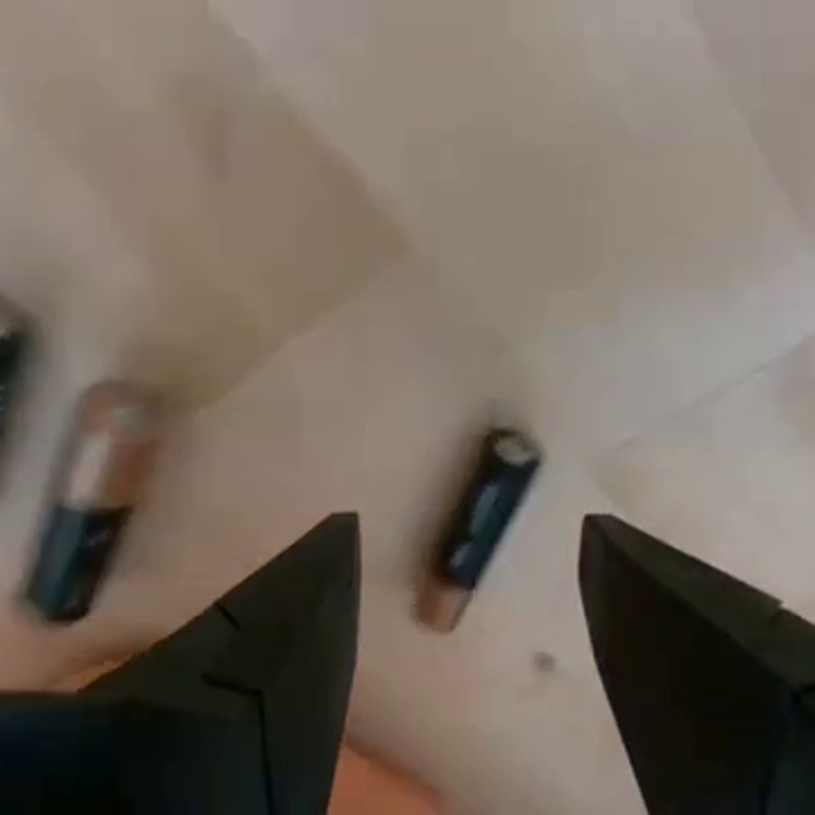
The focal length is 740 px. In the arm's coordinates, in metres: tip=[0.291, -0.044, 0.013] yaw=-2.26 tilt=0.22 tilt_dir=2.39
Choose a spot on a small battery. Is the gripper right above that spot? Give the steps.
Small battery: pixel (478, 526)
Where the gripper would land: (472, 461)
Offset right in the image: about 0.002 m
Offset up in the image: about -0.013 m
Image right, in the arm's axes = (cos(yaw), sin(yaw)) = (cos(-2.26), sin(-2.26)) = (-0.636, -0.772)
Image up, in the arm's axes = (-sin(yaw), cos(yaw)) = (0.772, -0.636)
Move = offset right * image right + offset up * image up = 0.002 * (-0.636, -0.772) + (-0.013) * (0.772, -0.636) = (-0.011, 0.007) m
New position = tip + move = (0.291, -0.044) + (-0.011, 0.007) = (0.280, -0.037) m
Length of the move = sqrt((-0.011)^2 + 0.007^2) = 0.013 m
Lined up (within 0.02 m)? 0.013 < 0.02, so yes
